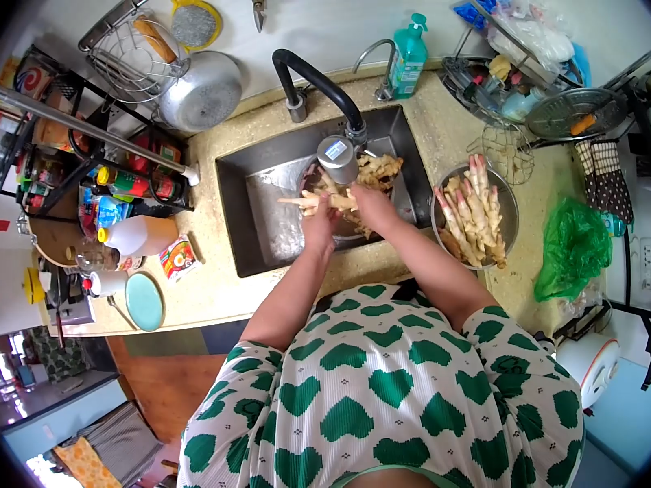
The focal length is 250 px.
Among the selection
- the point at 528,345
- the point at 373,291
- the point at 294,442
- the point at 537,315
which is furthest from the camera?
the point at 537,315

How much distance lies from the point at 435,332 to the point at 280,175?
29.46 inches

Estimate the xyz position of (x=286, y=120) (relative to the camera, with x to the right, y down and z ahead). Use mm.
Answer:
(-108, -338, 629)

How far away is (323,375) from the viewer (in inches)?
9.09

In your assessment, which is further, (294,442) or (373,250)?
(373,250)

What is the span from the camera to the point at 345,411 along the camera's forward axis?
194mm

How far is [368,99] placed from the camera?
2.034 feet

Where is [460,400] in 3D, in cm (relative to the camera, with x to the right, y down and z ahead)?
(12.2, 14.6, 17.3)

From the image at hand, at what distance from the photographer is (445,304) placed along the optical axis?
36.4 centimetres

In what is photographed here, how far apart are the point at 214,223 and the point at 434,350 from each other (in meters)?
0.614

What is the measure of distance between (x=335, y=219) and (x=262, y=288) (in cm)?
26.4

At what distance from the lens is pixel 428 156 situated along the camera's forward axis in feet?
1.956

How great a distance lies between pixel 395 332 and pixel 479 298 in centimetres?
16.1

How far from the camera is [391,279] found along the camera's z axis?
0.617 metres

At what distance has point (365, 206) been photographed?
1.687 feet

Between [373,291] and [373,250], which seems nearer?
[373,291]

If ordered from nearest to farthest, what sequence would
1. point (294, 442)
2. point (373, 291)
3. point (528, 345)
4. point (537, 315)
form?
1. point (294, 442)
2. point (528, 345)
3. point (373, 291)
4. point (537, 315)

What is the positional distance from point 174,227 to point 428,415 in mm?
751

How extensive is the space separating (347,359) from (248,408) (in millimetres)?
122

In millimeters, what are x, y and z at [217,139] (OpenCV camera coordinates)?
(-327, -308, 657)

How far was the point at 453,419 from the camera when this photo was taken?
158 millimetres

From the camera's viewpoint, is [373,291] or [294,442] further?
[373,291]

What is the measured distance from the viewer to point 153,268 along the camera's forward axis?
66.9cm
